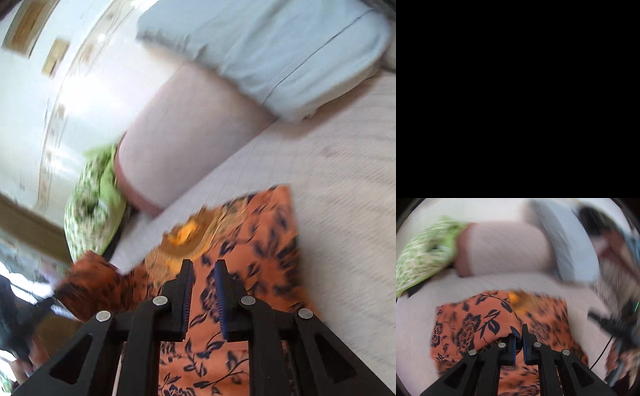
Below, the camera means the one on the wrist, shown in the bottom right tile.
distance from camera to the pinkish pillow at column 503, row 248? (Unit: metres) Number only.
0.344
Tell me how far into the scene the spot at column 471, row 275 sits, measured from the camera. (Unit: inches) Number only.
14.4
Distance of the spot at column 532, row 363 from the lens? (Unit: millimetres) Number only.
67
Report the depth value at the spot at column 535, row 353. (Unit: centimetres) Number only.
7.1
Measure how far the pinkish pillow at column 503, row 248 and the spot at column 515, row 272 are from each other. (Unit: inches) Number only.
5.0
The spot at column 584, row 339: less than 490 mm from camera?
yep
